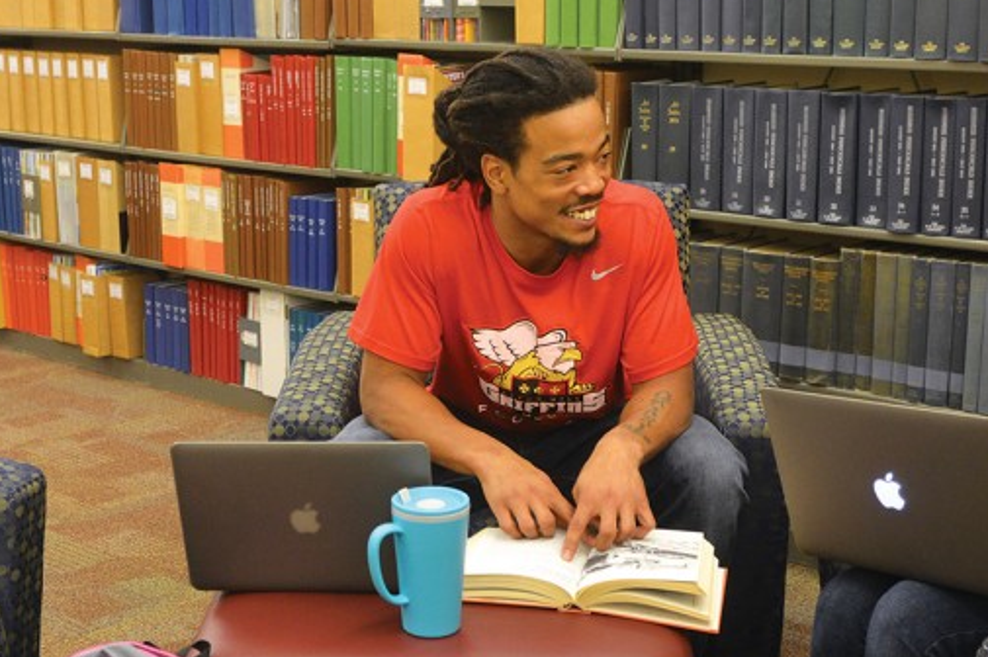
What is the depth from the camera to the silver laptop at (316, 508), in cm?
191.0
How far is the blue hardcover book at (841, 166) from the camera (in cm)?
327.1
